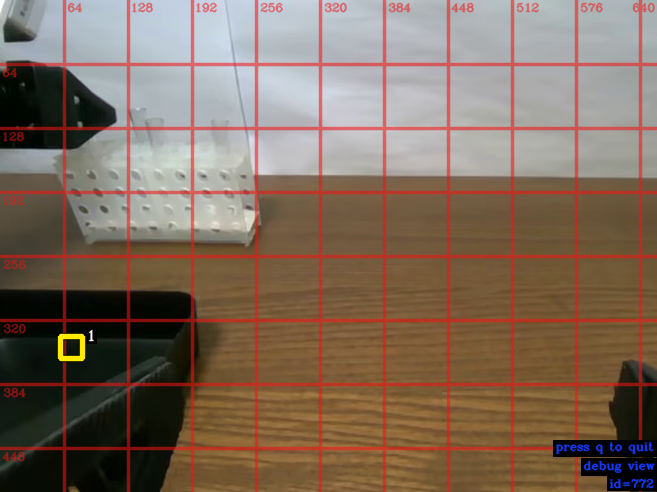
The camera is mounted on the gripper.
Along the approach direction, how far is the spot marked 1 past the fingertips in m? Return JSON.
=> {"answer_m": 0.192}
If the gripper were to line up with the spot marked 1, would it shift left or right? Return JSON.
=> {"answer": "left"}
